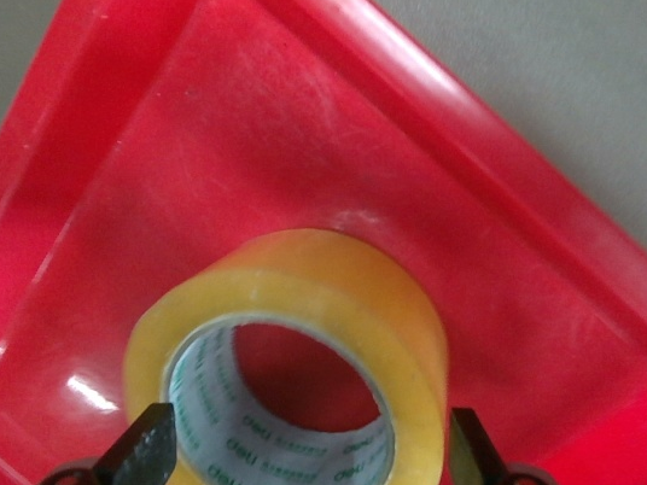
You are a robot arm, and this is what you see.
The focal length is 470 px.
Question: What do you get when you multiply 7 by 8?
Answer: 56

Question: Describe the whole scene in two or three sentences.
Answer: A roll of yellowish tape with a printed white core sits in a shiny red tray. The tray rests on a plain grey surface, and two dark gripper fingertips show near the bottom of the view, on either side of the roll.

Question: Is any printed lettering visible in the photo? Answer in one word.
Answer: Yes

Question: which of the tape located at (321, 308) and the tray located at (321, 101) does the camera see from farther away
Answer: tray

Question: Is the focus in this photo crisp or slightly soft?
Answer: Slightly soft

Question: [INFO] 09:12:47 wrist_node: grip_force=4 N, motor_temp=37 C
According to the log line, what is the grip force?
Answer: 4 N

